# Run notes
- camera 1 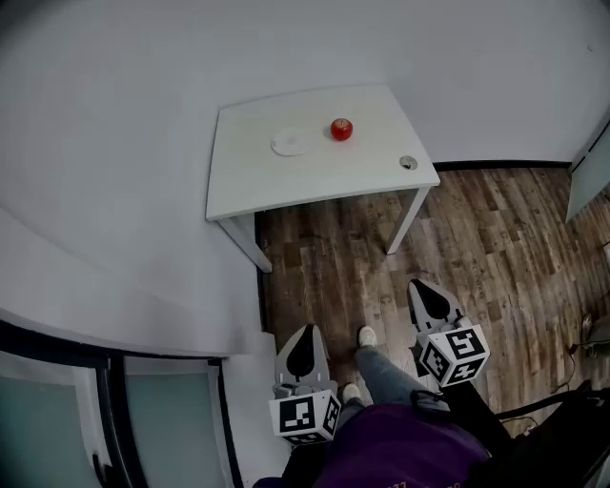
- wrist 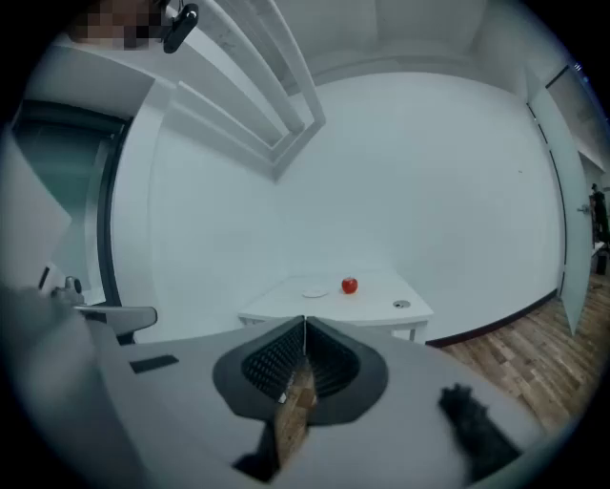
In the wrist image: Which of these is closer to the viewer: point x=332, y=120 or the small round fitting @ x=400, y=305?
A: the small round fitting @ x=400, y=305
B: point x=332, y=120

A

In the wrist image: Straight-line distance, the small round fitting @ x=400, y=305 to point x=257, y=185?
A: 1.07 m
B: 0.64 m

A

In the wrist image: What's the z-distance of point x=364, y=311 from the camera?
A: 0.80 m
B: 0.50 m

B

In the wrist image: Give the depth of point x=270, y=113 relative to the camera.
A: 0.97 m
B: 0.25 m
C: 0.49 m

A

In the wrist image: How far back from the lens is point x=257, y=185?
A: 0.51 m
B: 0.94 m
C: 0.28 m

B

